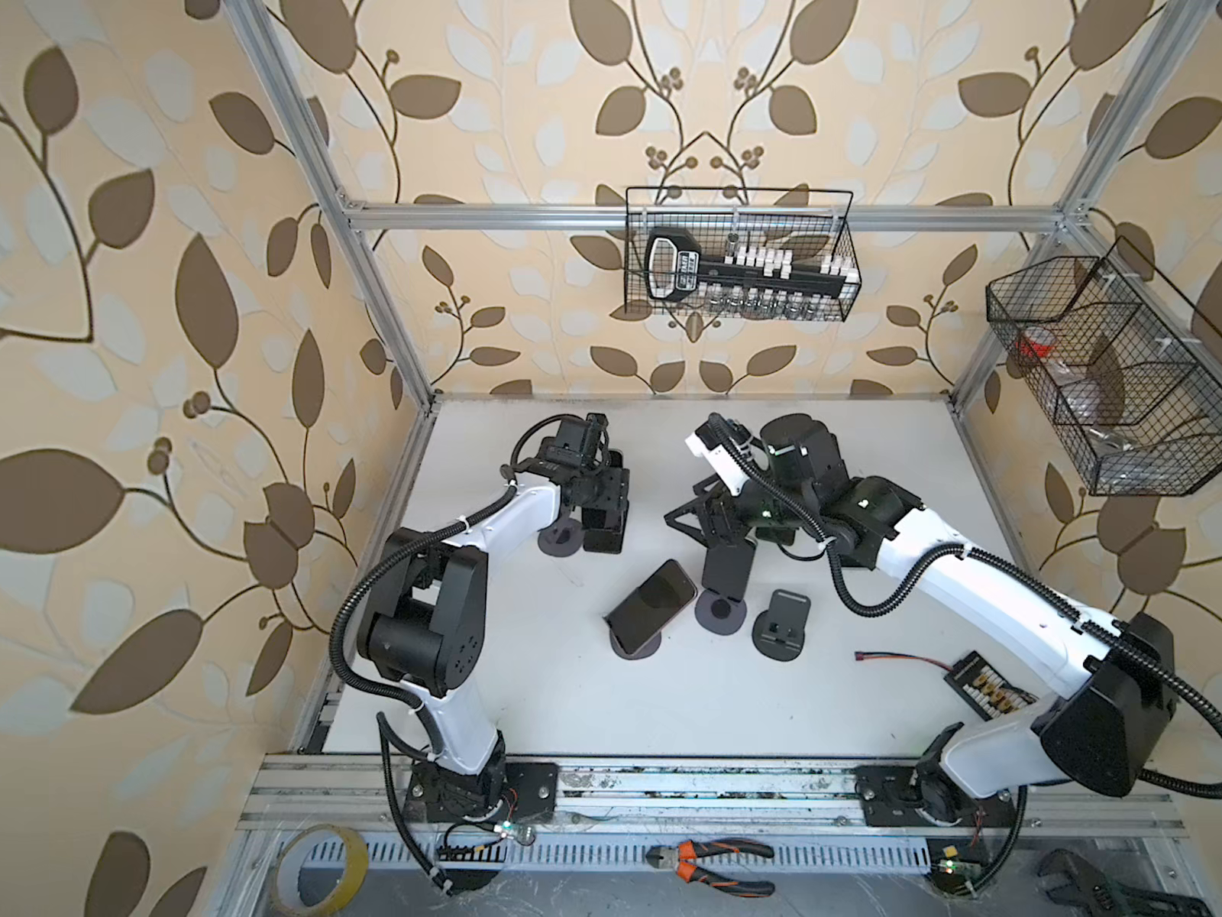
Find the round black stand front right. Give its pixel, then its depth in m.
(779, 630), 0.843 m
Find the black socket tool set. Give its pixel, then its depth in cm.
(766, 278), 83.9 cm
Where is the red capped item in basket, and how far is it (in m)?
(1039, 341), 0.894 m
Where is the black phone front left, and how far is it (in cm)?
(636, 619), 85.2 cm
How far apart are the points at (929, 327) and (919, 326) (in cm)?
2.1
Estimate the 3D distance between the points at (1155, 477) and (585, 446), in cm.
69.7
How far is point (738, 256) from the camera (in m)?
0.838
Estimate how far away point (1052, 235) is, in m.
0.941
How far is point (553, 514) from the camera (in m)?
0.670
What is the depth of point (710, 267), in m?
0.859
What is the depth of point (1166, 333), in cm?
72.2
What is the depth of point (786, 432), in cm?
58.3
